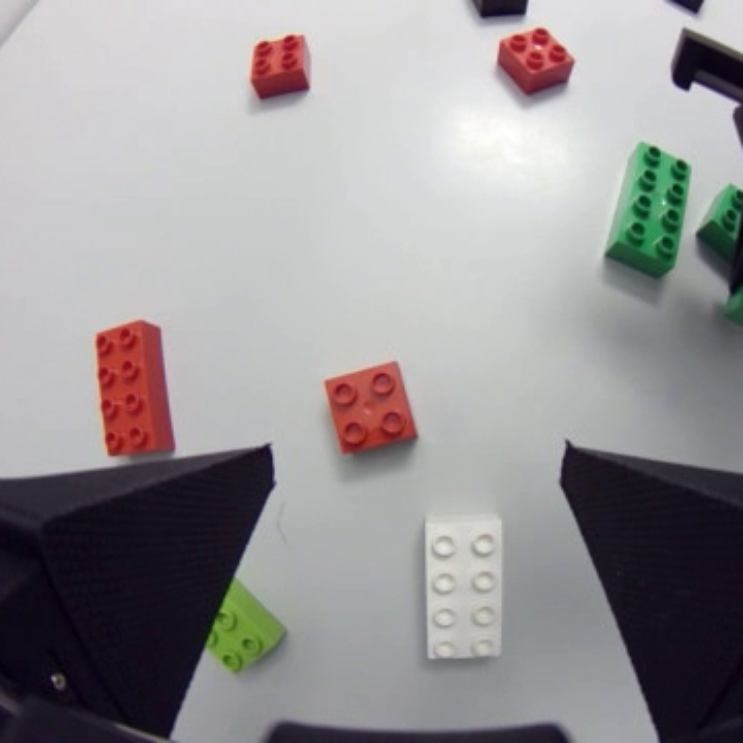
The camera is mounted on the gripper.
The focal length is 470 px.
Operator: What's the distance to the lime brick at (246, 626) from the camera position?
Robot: 16.9 centimetres
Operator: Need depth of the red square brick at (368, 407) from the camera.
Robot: 18.6 centimetres
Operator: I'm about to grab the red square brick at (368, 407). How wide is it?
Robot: 3.1 centimetres
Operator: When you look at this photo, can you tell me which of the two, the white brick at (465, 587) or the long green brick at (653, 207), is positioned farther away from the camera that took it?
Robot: the long green brick
